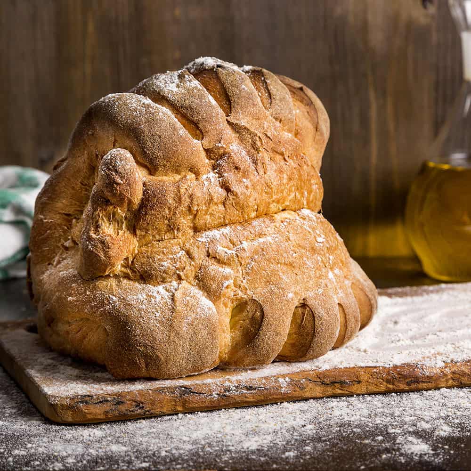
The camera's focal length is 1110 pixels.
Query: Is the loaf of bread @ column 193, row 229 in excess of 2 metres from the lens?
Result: Nope.
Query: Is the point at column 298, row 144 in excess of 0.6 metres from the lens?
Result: Yep.
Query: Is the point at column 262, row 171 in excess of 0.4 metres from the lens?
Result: Yep.
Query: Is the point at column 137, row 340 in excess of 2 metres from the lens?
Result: Nope.
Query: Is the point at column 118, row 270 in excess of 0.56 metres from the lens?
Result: Yep.
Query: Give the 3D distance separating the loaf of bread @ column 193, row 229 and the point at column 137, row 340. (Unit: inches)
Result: 4.0
